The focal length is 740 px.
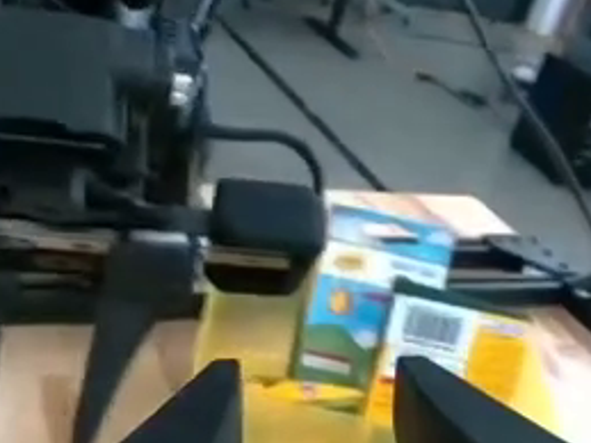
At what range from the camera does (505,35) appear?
15.797 ft

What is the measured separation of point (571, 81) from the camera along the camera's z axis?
3.359 meters

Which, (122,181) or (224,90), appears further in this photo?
(224,90)

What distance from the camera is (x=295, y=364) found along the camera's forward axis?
1.318 ft

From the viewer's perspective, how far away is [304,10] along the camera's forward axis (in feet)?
15.416

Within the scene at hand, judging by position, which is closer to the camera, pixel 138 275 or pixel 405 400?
pixel 405 400

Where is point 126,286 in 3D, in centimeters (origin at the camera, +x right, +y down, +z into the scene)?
(-5.6, 2.1, 24.1)

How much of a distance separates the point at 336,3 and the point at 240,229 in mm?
4539

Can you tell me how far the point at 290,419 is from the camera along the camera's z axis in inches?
13.65

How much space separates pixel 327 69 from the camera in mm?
3915

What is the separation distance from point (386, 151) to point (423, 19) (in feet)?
7.302

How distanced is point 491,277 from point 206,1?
1.012 feet

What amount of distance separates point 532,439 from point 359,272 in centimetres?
32.9

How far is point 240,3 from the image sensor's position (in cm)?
464.8

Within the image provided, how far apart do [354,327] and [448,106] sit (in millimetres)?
3634

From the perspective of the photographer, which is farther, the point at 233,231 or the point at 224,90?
the point at 224,90

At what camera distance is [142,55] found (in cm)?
21.4

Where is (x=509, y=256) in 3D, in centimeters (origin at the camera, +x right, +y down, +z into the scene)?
(17.7, 3.0, 62.4)

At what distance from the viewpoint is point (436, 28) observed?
16.476ft

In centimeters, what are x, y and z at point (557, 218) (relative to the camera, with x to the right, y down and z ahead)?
(100.8, -1.0, 291.0)

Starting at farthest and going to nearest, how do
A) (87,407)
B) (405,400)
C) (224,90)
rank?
(224,90)
(87,407)
(405,400)

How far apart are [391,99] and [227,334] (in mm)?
3400

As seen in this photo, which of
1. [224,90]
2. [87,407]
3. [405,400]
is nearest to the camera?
[405,400]
